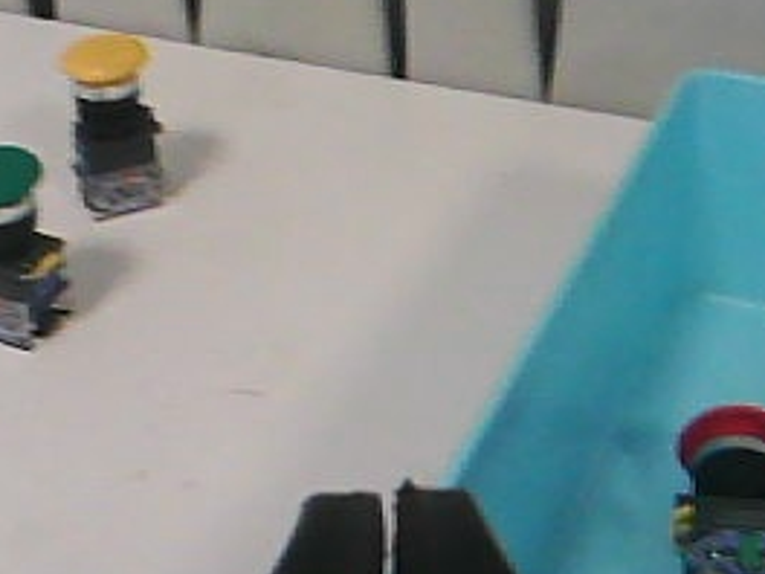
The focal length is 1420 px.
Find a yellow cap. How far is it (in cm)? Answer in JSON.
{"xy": [105, 59], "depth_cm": 62.8}
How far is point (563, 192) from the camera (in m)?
0.673
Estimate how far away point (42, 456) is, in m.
0.535
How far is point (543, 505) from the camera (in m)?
0.451
